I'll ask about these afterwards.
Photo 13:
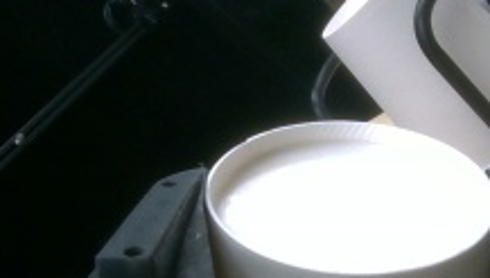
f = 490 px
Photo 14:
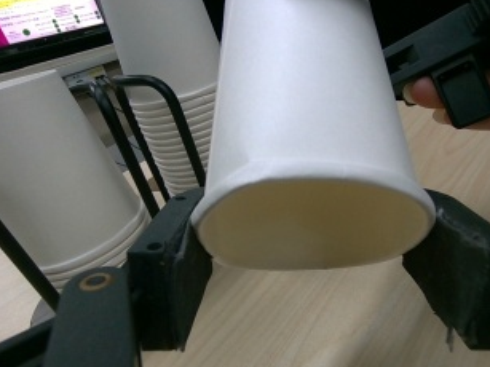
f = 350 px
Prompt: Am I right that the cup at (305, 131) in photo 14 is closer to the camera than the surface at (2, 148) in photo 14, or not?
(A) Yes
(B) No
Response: (A)

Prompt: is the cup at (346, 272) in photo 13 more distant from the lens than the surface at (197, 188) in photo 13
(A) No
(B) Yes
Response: (A)

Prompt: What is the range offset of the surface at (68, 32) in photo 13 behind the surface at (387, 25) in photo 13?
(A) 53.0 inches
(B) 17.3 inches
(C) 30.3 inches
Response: (A)

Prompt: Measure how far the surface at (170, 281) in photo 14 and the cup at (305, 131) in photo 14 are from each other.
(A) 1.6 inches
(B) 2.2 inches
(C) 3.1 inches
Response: (A)

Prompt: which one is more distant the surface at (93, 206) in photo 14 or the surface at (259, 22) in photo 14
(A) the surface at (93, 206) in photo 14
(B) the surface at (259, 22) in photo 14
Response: (A)

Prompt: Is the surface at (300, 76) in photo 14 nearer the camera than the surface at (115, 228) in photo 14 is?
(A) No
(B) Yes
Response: (B)

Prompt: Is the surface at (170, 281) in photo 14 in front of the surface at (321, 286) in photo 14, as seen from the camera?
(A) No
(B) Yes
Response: (B)

